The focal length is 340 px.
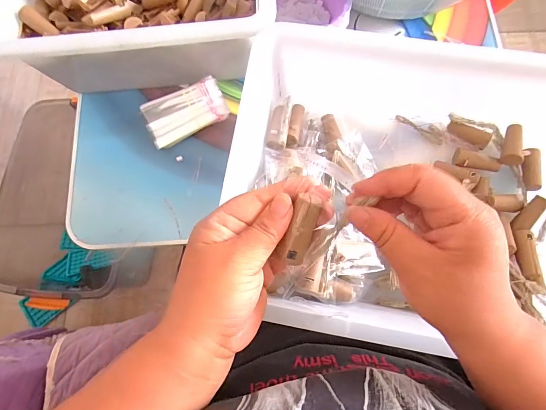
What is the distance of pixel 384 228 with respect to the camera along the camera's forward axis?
205 mm

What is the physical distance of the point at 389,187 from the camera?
205 mm

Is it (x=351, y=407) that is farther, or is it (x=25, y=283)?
(x=25, y=283)

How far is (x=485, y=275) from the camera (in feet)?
0.592

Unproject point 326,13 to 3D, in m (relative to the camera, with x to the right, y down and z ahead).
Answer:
(0.072, -0.257, 0.457)

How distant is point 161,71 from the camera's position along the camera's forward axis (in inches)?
18.19

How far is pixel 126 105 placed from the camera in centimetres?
46.5

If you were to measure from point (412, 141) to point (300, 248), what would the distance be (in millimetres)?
270

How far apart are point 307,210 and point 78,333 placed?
0.454m

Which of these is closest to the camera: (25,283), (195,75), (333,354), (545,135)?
(333,354)

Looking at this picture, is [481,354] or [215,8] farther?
[215,8]

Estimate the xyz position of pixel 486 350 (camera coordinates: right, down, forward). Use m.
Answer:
(0.122, 0.083, 0.194)

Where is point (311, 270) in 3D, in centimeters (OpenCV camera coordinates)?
(3.5, 6.1, 31.4)

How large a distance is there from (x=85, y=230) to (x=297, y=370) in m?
0.320

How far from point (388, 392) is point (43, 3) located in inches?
21.59

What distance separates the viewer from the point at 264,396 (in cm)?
21.6

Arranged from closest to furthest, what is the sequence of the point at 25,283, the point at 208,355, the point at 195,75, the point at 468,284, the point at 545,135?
the point at 468,284
the point at 208,355
the point at 545,135
the point at 195,75
the point at 25,283

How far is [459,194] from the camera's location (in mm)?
189

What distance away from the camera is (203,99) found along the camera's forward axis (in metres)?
0.445

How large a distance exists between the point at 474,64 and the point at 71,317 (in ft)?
3.426

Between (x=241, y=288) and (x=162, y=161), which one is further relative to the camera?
(x=162, y=161)

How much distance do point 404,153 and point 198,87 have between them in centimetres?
27.6

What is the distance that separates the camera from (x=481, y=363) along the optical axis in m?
0.198
